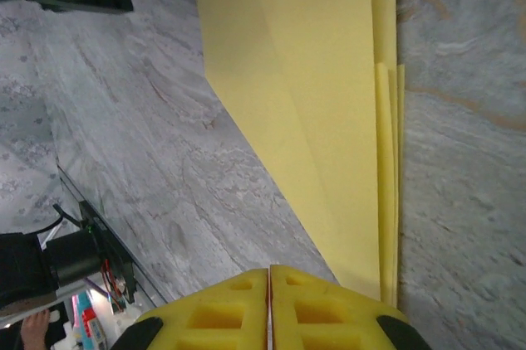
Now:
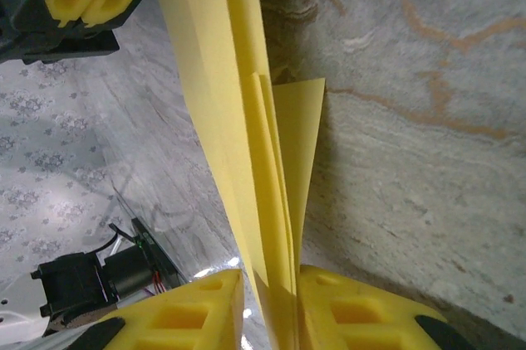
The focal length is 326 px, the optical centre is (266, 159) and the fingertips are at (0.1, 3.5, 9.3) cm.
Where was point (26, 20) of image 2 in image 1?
out of view
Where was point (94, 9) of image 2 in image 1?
out of view
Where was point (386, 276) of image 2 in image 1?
[427, 268]
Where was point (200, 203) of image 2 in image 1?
[192, 189]
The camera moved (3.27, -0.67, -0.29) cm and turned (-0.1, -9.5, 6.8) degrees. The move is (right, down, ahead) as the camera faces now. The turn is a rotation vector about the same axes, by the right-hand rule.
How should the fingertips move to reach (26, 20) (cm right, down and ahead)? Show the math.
Same point in image 1: out of view, so can't triangulate
Depth by eye ≈ 10.2 cm
Right of the camera = (x - centre x) × depth / focal length = (26 - 266) × 10.2 / 326 = -7.5 cm
Down from the camera = (y - centre y) × depth / focal length = (20 - 159) × 10.2 / 326 = -4.3 cm
Offset = (right, down, depth) - fingertips = (-7.5, -4.3, 10.2) - (0.1, 3.5, 9.3) = (-7.6, -7.8, 0.9) cm
If I closed now, would that point be between the fingertips? no
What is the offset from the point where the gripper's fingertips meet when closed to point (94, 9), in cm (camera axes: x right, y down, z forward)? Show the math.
Same point in image 1: out of view, so can't triangulate
Depth by eye ≈ 12.2 cm
Right of the camera = (x - centre x) × depth / focal length = (94 - 266) × 12.2 / 326 = -6.4 cm
Down from the camera = (y - centre y) × depth / focal length = (9 - 159) × 12.2 / 326 = -5.6 cm
Offset = (right, down, depth) - fingertips = (-6.4, -5.6, 12.2) - (0.1, 3.5, 9.3) = (-6.5, -9.1, 2.9) cm
If I closed now, would that point be between the fingertips? no
